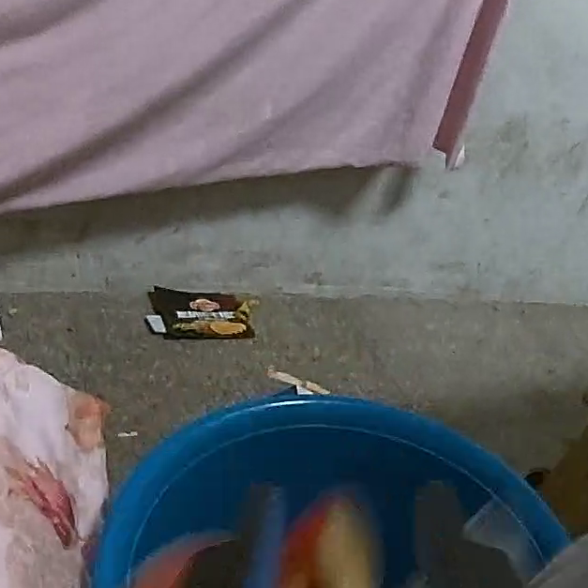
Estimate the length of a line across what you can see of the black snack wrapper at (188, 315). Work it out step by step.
Real size ≈ 21.3 cm
Edge pixels: (150, 311), (252, 322)
Size in the image = √((252 - 150)² + (322 - 311)²) = 103 px
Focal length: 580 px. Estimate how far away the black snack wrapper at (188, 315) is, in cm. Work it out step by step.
Depth = focal length · real size / size in the image = 580 · 21.3 / 103 = 119.9 cm
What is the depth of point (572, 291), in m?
1.802
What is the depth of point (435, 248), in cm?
141.9
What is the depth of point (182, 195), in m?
1.042
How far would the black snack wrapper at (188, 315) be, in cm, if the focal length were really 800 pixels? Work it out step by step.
Depth = focal length · real size / size in the image = 800 · 21.3 / 103 = 165.4 cm
